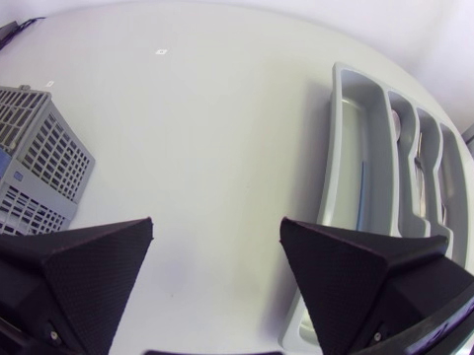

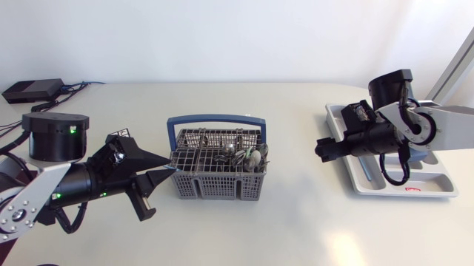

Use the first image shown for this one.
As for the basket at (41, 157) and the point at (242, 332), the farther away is the point at (242, 332).
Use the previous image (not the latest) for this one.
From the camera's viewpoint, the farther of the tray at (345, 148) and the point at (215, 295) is the tray at (345, 148).
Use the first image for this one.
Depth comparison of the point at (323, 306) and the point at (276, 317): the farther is the point at (276, 317).
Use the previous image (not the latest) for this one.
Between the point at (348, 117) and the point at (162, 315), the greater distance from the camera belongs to the point at (348, 117).
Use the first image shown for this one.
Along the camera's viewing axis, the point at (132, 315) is 173mm out.
